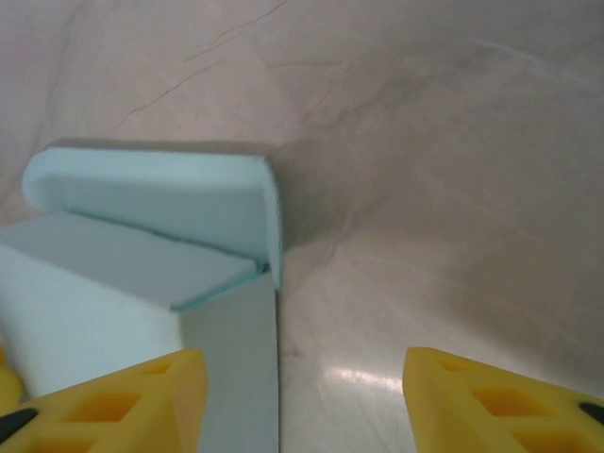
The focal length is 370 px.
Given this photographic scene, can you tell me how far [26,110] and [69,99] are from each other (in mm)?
51

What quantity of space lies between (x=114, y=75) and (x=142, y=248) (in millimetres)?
83

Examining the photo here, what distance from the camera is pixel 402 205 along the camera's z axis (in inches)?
4.18

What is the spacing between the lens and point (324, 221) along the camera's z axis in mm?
122

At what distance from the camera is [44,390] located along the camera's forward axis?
0.579ft

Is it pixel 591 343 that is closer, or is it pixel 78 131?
pixel 591 343

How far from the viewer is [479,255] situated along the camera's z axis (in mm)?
97

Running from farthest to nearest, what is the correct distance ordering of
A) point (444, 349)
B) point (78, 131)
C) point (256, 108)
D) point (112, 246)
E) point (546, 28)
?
1. point (78, 131)
2. point (112, 246)
3. point (256, 108)
4. point (444, 349)
5. point (546, 28)

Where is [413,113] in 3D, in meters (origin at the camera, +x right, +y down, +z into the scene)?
(0.031, -0.031, 0.100)

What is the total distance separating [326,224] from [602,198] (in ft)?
0.232

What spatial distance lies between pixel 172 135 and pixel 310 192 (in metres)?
0.070

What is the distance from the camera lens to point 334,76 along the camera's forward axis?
0.361 ft

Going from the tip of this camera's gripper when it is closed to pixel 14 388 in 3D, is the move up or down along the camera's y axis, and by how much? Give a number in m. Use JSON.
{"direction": "down", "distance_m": 0.046}

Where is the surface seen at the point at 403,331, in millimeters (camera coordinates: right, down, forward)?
(32, 32, 113)

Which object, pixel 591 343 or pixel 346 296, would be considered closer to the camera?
pixel 591 343

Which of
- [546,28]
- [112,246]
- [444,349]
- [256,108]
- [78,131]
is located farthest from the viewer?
[78,131]

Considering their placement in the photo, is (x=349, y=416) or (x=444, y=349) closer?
(x=444, y=349)

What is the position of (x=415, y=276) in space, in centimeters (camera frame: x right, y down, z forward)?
(3.4, 1.4, 10.8)

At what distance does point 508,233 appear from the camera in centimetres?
9.3

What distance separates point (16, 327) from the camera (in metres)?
0.175

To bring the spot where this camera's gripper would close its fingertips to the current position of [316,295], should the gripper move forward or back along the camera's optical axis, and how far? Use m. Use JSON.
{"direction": "forward", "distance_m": 0.036}

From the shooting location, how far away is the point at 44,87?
20.4 centimetres

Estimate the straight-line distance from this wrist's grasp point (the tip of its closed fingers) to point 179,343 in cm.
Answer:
3.7

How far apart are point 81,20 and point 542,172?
0.660ft

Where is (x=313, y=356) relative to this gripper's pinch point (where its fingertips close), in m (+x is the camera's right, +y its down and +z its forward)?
(0.004, 0.012, 0.042)

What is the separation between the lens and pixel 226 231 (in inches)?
5.79
